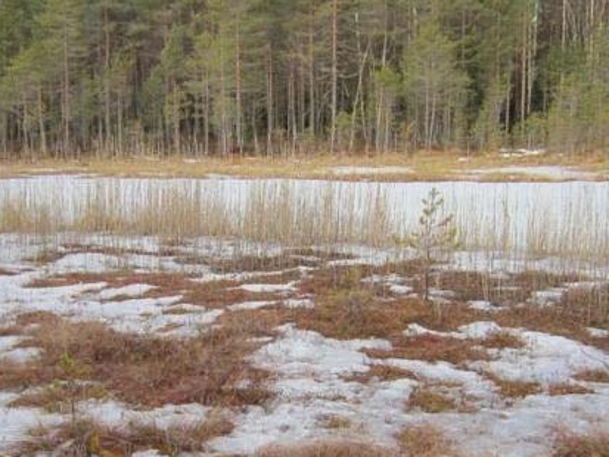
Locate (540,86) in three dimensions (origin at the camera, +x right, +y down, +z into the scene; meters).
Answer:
(11.68, -6.92, 40.48)

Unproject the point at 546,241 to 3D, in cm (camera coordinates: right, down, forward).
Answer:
(313, 20, 1035)

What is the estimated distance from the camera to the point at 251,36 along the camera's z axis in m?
34.7

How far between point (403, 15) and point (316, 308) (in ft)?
109

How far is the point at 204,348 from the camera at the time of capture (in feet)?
19.0

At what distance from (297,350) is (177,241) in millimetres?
5689

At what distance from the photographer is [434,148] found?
3265 centimetres

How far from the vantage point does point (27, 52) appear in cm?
3511

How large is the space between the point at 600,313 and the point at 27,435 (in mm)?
5311

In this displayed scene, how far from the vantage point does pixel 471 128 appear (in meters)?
36.2

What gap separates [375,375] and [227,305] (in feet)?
7.83

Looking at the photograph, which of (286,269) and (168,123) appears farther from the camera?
(168,123)

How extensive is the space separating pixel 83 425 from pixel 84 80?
34352 mm

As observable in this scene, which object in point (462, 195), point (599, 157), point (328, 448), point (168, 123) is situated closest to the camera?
point (328, 448)

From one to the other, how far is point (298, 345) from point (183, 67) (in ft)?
105

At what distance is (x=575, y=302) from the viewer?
25.2 feet

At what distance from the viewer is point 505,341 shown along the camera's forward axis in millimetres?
6228

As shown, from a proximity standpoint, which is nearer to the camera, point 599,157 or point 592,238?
point 592,238

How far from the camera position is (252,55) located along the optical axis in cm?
3526

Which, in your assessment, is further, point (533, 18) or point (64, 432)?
point (533, 18)

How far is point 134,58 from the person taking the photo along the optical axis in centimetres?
4030

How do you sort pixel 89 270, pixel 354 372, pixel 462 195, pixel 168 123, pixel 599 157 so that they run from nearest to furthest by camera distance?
pixel 354 372, pixel 89 270, pixel 462 195, pixel 599 157, pixel 168 123

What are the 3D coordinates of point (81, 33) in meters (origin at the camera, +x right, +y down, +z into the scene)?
(-10.73, -9.25, 38.14)
